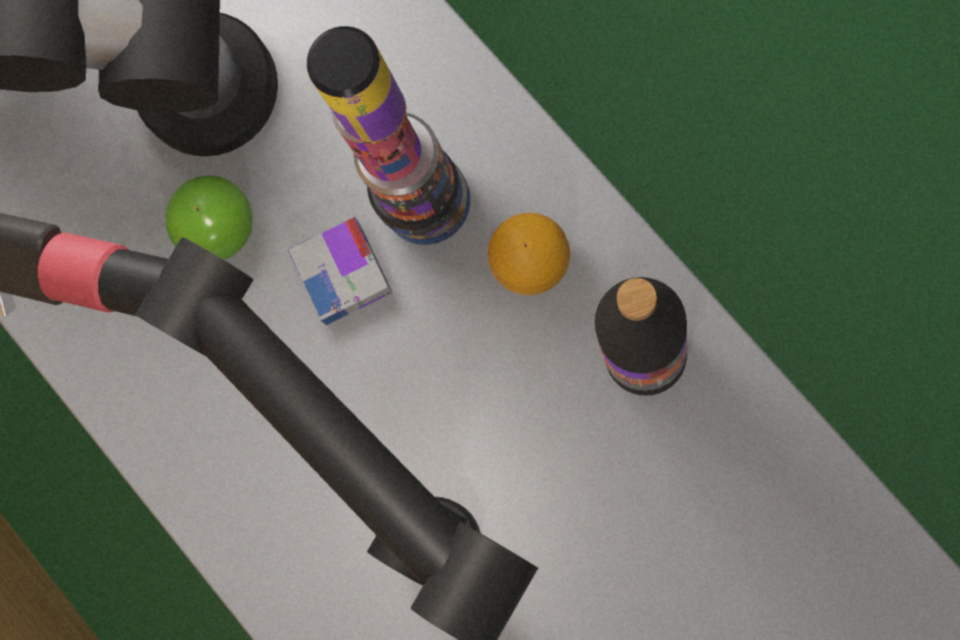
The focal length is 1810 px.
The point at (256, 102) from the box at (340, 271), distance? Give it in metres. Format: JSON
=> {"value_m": 0.18}
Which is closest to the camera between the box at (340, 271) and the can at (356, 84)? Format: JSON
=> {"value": "can"}
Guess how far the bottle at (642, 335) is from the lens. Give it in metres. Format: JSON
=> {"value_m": 1.44}
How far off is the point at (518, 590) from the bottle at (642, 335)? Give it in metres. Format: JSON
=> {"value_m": 0.32}
